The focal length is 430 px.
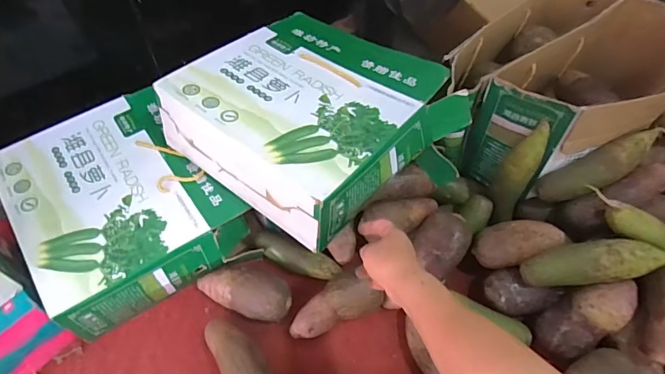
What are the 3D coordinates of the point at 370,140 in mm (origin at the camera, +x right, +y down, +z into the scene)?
(54, -68, 644)

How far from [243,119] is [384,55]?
0.295m

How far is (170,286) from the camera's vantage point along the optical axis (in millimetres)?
721

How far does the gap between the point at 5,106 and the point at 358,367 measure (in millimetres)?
830

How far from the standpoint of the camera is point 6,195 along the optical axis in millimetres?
697

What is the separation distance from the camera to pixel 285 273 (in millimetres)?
812

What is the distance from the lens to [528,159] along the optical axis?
719mm

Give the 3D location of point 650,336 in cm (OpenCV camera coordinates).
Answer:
(46.1, 21.7, 65.4)

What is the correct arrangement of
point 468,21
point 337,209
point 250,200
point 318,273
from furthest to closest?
point 468,21
point 318,273
point 250,200
point 337,209

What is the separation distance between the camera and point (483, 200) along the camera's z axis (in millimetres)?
785

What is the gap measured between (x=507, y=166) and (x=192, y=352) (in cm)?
61.5

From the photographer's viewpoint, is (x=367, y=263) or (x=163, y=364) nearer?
(x=367, y=263)

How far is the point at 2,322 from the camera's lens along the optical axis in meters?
0.592

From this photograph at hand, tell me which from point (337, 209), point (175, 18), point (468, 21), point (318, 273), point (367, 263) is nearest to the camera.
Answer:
point (367, 263)

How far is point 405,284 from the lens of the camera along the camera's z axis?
0.450m

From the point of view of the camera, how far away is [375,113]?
0.687 metres

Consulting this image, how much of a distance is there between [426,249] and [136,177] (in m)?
0.521

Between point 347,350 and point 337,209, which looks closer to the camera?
point 337,209

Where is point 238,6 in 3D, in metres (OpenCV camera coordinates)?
(-0.244, -0.466, 1.120)

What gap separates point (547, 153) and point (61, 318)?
794mm

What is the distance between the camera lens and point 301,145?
631 mm

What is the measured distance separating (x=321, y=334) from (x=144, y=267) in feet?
1.003
